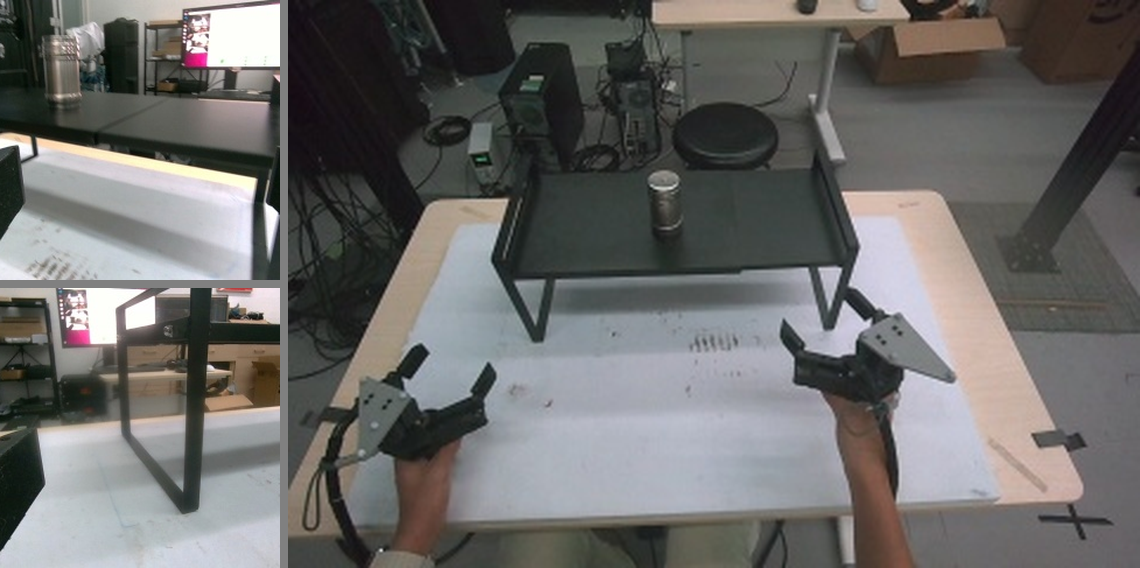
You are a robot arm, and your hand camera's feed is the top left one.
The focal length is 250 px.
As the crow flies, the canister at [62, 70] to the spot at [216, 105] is 184 millimetres.
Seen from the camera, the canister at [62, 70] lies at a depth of 273 millimetres.
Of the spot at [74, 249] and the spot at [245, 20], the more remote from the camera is the spot at [245, 20].
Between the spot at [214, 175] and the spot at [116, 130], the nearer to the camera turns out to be the spot at [116, 130].
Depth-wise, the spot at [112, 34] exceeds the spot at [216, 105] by 2068 millimetres.
